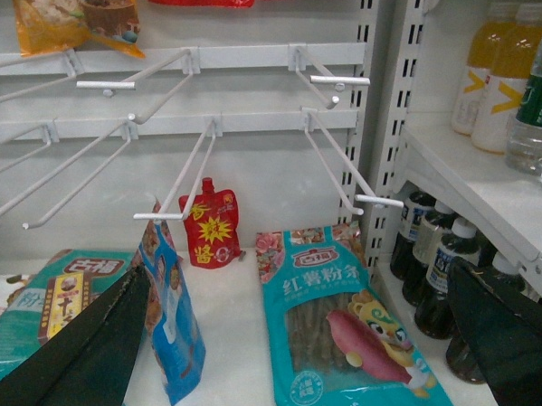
1. Lateral offset, tool tip to the teal packet seen at (342, 354), in cm? Leave out the unit. Positive means right.
9.3
2. What's the depth of the teal packet seen at (342, 354) in this frame, in cm? Leave out the unit.
45.8
3. What vertical correction in the tool frame aligns the tool tip with the teal packet seen at (342, 354), in cm? Leave out the unit. Positive means up.
-33.0
